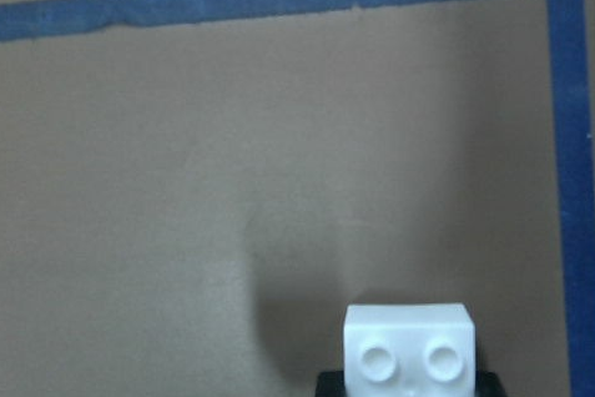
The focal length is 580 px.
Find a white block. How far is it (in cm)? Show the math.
Location: (408, 353)
Edges: (344, 377), (474, 377)
Size in the image = 474 - 344 = 130 px
Actual size ≈ 3.1 cm
Distance from the camera = focal length × actual size / size in the image = 580 × 3.1 / 130 = 13.8 cm
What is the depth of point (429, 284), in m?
0.17
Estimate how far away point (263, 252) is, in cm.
16.5
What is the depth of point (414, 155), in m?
0.16
